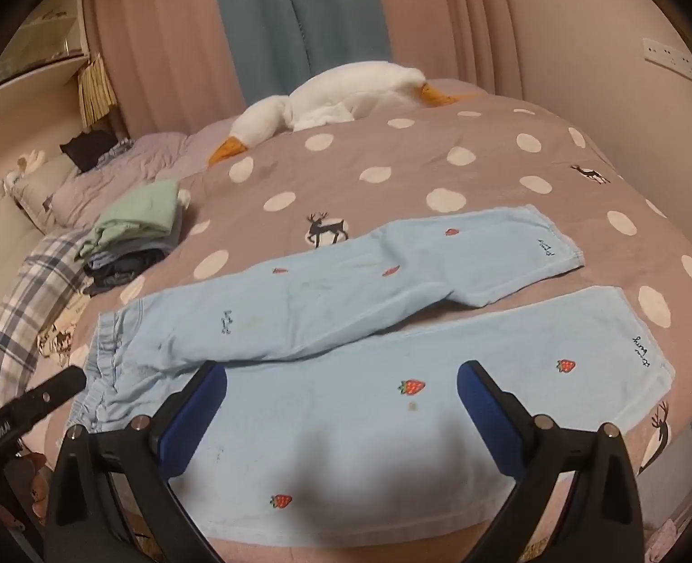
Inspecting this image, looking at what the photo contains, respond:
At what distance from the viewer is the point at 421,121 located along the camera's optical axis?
0.529 metres

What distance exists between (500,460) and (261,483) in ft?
0.521

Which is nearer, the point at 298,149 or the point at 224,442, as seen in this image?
the point at 224,442

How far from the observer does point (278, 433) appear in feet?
0.584

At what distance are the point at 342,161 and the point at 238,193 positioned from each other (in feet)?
0.724

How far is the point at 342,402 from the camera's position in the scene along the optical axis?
191 millimetres

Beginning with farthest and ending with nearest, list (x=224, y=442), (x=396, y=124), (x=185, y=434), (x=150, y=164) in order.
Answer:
(x=150, y=164), (x=396, y=124), (x=224, y=442), (x=185, y=434)

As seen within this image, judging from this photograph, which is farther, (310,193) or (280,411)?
(310,193)

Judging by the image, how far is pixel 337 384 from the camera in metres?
0.204

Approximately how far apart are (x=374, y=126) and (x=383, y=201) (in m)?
0.254

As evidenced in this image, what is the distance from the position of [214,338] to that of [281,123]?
2.317 ft

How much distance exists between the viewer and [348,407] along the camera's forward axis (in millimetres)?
187

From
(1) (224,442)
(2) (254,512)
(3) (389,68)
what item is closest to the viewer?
(2) (254,512)

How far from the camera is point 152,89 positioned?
90.1 cm

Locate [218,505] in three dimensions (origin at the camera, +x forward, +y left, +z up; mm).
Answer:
(133, 90, -159)

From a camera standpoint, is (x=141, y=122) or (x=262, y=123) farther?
(x=141, y=122)

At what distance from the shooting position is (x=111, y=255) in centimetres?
37.0

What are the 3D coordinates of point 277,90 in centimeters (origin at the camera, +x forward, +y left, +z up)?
(99.5, 30.2, 85.1)

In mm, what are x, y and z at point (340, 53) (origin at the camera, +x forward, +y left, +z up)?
(942, 25, 1031)

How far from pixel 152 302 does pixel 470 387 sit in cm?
31.1

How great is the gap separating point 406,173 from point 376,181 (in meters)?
0.055

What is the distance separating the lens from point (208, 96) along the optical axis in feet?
3.340

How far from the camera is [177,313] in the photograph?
0.816 feet
